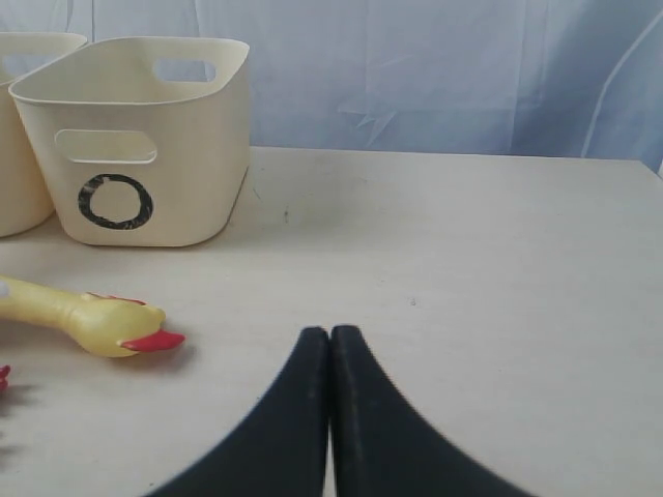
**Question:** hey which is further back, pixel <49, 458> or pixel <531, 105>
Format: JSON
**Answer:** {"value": "pixel <531, 105>"}

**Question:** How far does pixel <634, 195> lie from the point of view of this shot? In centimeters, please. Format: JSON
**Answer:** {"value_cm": 59.2}

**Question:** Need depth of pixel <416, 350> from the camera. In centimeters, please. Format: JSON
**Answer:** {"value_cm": 37.9}

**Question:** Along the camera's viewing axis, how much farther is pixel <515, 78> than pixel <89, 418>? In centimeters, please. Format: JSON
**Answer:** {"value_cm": 43.2}

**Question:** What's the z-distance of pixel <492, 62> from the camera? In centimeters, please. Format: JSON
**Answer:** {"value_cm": 74.6}

